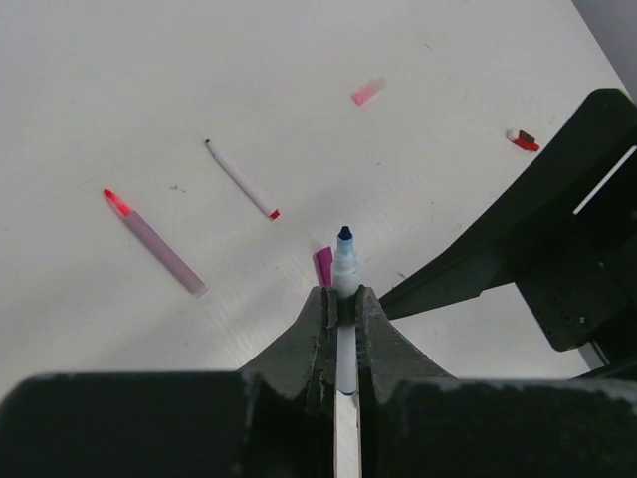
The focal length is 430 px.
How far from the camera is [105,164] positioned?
34.1 centimetres

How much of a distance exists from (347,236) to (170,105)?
0.292 metres

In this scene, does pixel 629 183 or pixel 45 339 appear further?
pixel 45 339

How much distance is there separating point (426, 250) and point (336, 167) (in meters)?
0.119

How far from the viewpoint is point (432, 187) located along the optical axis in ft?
1.438

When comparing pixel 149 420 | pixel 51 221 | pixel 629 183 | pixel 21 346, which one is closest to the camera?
pixel 149 420

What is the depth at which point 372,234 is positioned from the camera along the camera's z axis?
0.404m

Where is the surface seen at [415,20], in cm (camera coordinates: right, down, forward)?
(11.0, -24.6, 47.8)

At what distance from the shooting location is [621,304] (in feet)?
0.492

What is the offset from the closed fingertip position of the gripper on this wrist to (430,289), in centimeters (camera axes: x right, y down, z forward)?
(3.6, 0.1, 2.8)

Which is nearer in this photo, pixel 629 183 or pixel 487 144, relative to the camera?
pixel 629 183

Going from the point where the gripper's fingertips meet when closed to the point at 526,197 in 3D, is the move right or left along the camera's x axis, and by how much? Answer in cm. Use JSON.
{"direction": "right", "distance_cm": 6.8}

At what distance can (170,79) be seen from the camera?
1.221ft

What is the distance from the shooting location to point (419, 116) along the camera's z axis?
45.1 cm

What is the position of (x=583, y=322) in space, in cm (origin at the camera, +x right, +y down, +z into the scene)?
(10.8, 3.4, 16.6)

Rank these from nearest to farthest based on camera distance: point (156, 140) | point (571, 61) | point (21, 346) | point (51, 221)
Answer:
point (21, 346) → point (51, 221) → point (156, 140) → point (571, 61)

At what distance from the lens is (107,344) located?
31.8cm

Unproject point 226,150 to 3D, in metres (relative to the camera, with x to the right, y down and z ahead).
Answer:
(-0.077, -0.075, 0.375)

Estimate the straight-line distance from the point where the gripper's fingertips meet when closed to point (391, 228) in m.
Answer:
0.272

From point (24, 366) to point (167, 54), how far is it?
26.2cm

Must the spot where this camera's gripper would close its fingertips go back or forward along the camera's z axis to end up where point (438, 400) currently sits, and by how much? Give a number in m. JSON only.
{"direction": "back", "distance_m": 0.117}

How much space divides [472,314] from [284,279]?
0.196 m

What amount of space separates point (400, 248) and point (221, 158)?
18.2 cm

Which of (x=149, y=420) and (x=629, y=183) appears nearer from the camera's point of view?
(x=149, y=420)

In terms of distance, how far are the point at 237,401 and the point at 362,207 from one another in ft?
1.244

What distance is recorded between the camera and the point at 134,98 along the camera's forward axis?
0.359m

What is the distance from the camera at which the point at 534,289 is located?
190 mm
